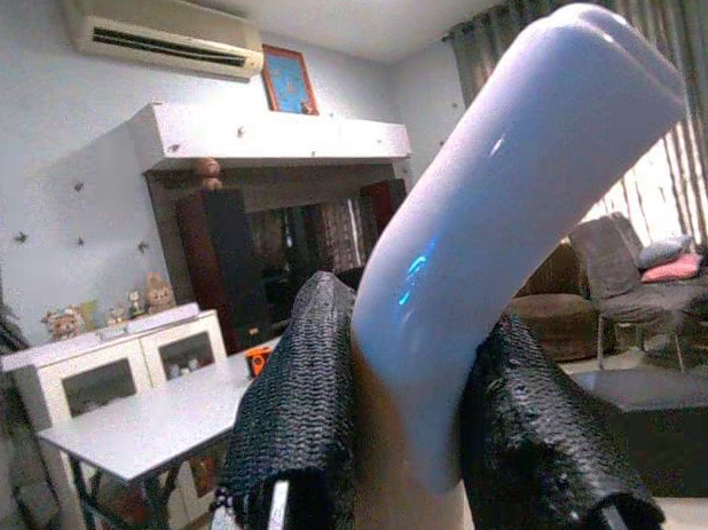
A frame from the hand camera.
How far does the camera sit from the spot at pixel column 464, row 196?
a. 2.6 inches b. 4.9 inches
a.
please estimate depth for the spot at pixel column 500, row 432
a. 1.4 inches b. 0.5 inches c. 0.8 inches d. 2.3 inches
d.
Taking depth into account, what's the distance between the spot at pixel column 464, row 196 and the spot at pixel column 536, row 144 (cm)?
1.2 centimetres
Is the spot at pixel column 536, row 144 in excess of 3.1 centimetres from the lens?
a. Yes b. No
a.
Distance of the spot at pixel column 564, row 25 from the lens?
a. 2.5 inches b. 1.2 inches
a.
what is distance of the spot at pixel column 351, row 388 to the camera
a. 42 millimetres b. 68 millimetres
b.
